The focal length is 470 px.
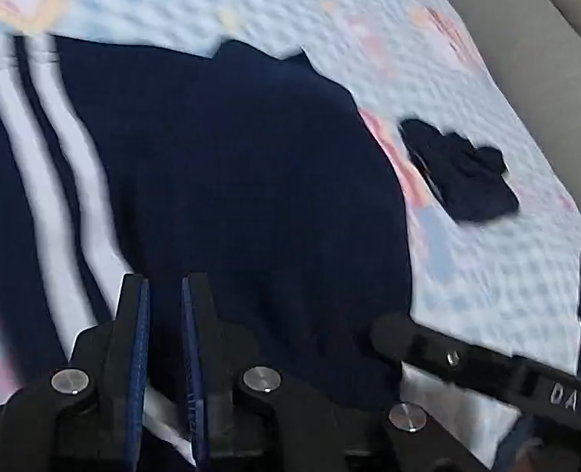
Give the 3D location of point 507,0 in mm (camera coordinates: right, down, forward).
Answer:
(587, -543, 998)

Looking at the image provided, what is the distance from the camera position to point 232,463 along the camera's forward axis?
0.072 metres

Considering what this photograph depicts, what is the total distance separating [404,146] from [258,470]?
0.472 metres

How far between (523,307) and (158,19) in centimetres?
46.1

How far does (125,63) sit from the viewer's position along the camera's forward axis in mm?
214

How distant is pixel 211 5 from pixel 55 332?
0.298 m

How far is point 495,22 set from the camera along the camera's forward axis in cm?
100.0

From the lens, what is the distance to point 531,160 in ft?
2.487

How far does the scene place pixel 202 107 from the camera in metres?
0.225

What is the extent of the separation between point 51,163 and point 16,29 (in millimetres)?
85

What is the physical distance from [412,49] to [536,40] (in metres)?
0.485

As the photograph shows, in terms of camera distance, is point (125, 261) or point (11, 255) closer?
point (11, 255)

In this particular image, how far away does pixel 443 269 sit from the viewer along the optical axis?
1.269 feet

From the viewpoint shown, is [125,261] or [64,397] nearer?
[64,397]

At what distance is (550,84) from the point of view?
907 mm

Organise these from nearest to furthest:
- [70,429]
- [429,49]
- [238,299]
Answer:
[70,429]
[238,299]
[429,49]

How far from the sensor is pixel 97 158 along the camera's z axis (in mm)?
176

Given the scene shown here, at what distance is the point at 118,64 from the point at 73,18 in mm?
47

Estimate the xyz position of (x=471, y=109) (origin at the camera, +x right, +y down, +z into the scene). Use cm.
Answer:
(30.5, -18.9, 71.5)

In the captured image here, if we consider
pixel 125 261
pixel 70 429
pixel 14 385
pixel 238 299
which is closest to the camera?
pixel 70 429

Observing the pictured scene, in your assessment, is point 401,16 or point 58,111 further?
point 401,16

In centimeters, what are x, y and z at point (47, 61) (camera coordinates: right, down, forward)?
(-10.5, -7.7, 17.8)

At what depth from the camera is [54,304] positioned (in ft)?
0.451
